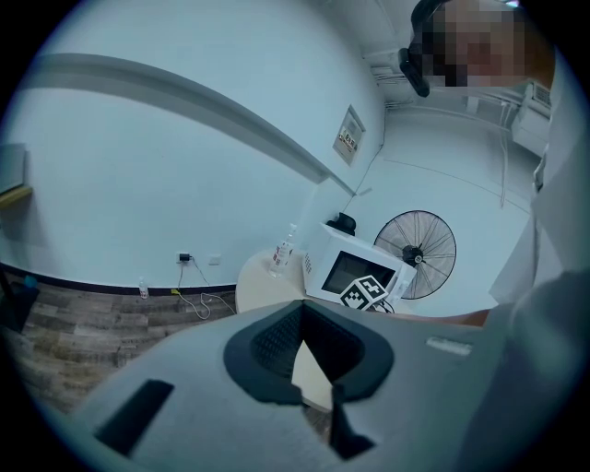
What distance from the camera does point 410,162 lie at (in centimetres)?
141.2

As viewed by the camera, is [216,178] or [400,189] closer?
[216,178]

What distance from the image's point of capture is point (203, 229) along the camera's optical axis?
0.913 meters

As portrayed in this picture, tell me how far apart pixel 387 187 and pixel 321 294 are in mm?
1782

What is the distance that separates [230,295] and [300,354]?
1208 millimetres

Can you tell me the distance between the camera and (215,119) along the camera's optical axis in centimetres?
66.5

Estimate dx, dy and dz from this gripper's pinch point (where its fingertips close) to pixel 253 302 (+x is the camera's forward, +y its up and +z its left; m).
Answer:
(0.265, -0.150, 0.137)

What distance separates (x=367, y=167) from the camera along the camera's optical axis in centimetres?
174.6

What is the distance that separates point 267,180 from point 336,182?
81.8 centimetres

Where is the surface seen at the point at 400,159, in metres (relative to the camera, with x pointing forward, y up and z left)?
(1.502, 1.007, -1.406)

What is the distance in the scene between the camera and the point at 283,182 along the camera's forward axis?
3.985 ft

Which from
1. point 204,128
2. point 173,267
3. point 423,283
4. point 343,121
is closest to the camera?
point 204,128

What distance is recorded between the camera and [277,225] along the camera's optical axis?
1.371 metres

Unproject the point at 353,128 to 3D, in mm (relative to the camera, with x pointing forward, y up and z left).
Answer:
(1303, 1206, -646)

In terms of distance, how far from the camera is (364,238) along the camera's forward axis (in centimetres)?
173.7

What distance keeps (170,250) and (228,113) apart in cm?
102.6

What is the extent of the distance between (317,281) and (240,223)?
86.1 centimetres

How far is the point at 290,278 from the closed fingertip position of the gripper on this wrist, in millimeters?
498

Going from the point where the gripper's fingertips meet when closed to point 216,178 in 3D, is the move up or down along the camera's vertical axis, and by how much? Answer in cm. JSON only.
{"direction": "up", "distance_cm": 43.6}

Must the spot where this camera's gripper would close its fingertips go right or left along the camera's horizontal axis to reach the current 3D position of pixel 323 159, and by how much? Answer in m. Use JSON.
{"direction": "right", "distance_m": 0.232}

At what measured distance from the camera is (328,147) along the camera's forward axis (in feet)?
3.812

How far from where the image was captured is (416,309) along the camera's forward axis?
120.7 cm

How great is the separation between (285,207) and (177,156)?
0.970 metres

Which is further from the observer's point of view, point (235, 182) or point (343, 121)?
point (343, 121)

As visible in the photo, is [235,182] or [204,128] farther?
[235,182]

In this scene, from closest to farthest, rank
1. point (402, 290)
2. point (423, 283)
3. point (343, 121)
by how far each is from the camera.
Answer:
point (402, 290)
point (423, 283)
point (343, 121)

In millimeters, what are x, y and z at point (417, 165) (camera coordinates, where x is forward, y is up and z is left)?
(1358, 887, -1553)
